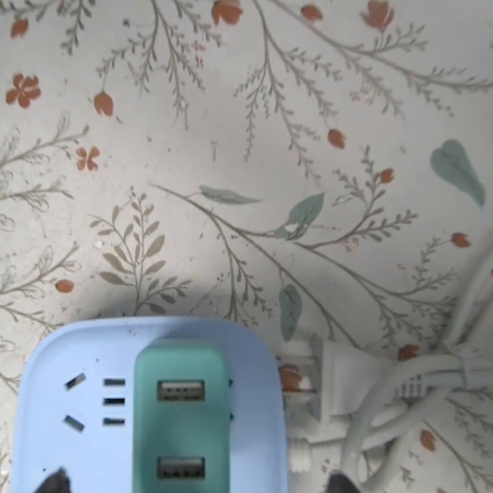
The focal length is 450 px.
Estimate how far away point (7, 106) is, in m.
0.216
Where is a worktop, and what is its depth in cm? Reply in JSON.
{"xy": [204, 142], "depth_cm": 21.2}
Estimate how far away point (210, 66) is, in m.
0.219
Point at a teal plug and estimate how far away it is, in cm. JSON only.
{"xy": [182, 426], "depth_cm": 11.9}
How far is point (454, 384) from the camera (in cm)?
18.8
